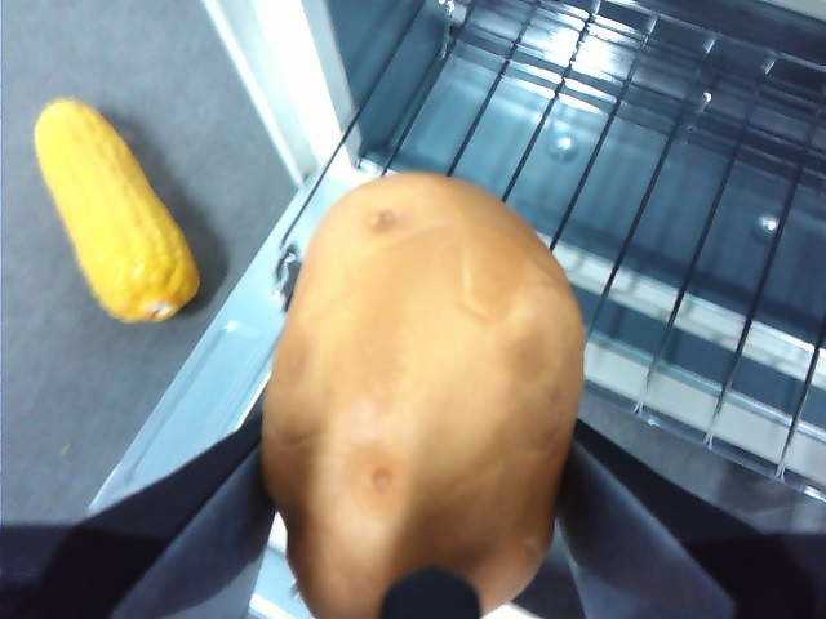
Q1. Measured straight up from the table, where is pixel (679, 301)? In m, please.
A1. 0.051

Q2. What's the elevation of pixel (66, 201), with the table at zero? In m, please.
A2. 0.032

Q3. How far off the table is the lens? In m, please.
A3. 0.278

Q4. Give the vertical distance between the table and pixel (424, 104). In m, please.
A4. 0.042

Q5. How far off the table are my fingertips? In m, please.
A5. 0.143

